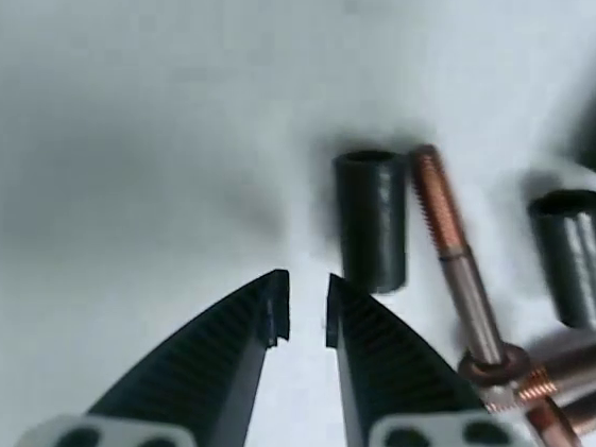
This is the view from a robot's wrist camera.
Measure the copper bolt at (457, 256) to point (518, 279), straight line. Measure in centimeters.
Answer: Straight line: 2.5 centimeters.
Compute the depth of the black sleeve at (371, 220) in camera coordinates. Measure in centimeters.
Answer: Roughly 12.3 centimeters from the viewpoint.
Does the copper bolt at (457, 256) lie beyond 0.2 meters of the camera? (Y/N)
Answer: N
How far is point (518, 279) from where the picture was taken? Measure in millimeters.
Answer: The camera is 138 millimeters from point (518, 279).
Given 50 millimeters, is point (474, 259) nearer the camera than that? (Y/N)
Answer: N
